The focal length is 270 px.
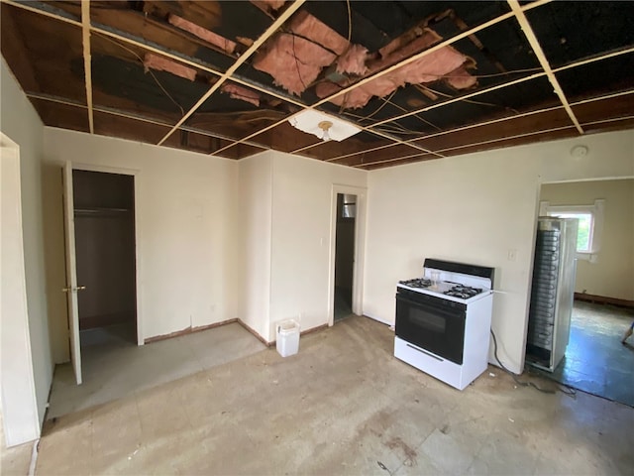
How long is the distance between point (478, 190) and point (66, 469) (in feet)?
13.8

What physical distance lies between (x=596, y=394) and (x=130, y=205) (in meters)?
5.40

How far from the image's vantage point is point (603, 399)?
96.4 inches

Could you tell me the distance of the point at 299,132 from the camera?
272 centimetres

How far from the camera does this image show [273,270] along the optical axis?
3.22 m

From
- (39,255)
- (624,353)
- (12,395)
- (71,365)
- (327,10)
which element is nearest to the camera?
(327,10)

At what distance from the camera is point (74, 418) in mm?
2078

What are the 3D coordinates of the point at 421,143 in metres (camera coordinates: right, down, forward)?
(1.11, -1.01, 2.84)

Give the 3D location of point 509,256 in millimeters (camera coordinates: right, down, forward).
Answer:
(2052, 195, 2836)

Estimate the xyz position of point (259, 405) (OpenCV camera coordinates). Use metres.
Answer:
(-0.50, 1.44, 2.30)

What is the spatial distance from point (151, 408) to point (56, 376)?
1.20 meters

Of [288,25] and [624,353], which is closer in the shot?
[288,25]

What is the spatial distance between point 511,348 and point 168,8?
12.7ft

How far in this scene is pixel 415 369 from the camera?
289 cm

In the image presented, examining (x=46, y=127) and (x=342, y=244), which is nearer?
(x=46, y=127)

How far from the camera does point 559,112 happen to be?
6.56 feet

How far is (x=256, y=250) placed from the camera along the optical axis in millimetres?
3445

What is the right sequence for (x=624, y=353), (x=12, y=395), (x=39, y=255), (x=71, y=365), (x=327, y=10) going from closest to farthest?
(x=327, y=10)
(x=12, y=395)
(x=39, y=255)
(x=71, y=365)
(x=624, y=353)

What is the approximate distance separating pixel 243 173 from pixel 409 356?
312 cm

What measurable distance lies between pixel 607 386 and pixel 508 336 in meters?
0.93

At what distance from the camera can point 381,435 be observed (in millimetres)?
2006

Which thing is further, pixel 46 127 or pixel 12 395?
pixel 46 127

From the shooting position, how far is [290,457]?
5.94 ft
